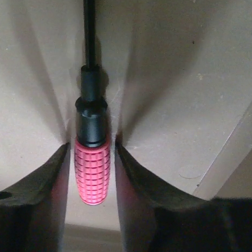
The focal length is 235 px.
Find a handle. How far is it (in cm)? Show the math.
Pixel: (92, 174)
Endpoints: (75, 170), (110, 170)
Span in pixels = 110 - 75 = 35 px
True span ≈ 2.2 cm
Distance from the camera = focal length × true span / span in pixels = 235 × 2.2 / 35 = 14.8 cm
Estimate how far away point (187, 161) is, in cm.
15.3
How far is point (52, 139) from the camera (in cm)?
15.2
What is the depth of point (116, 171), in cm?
13.1
